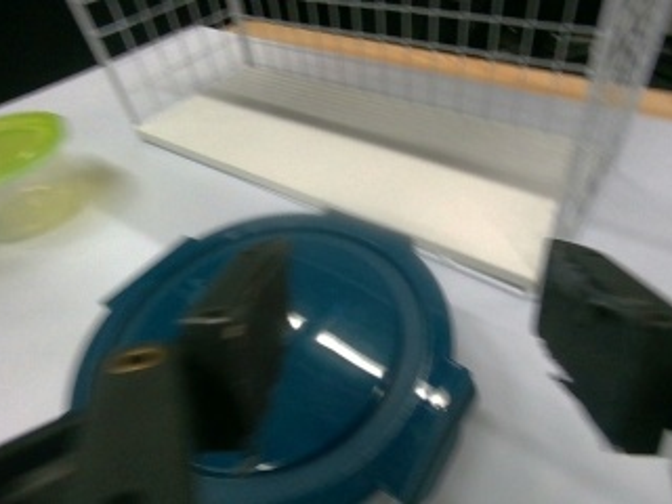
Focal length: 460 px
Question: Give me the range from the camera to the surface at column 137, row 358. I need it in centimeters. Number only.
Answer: 7.0

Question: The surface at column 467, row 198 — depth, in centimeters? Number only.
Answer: 30.8

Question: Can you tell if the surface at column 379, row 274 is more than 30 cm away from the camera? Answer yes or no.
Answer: No

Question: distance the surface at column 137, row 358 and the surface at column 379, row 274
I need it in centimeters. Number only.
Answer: 13.7

